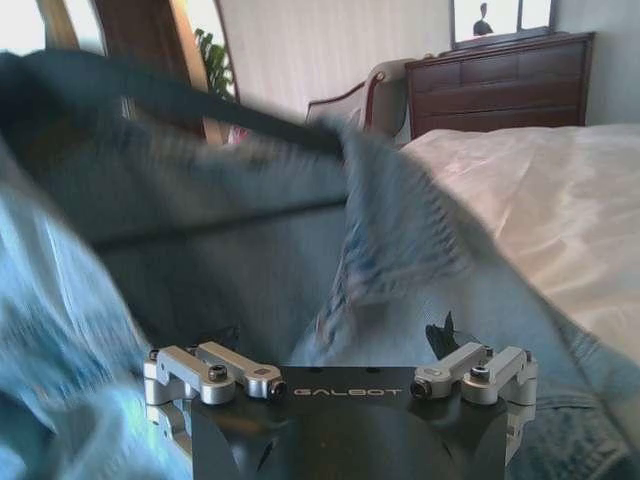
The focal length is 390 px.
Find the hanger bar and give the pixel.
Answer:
(230, 110)

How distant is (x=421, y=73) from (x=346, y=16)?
3.543ft

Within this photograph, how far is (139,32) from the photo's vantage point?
4.18 metres

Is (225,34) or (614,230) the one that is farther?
(225,34)

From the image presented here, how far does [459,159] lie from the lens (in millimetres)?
1139

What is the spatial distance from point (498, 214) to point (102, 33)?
4.56 metres

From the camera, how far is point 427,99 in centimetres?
288.7

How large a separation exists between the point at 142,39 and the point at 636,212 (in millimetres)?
4830

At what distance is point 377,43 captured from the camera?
11.067 ft

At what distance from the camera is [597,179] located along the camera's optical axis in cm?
82.6

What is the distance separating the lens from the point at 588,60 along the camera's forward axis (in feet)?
7.59

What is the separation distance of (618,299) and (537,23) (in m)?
3.02

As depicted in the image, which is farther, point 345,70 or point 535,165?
point 345,70

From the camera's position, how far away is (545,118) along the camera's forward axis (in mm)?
2539

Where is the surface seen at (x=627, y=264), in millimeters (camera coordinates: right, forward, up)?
(415, 514, -29)

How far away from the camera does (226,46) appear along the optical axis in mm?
4272

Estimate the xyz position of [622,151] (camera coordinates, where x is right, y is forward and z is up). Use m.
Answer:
(0.773, 0.975, 0.229)

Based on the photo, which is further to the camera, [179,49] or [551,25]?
[179,49]
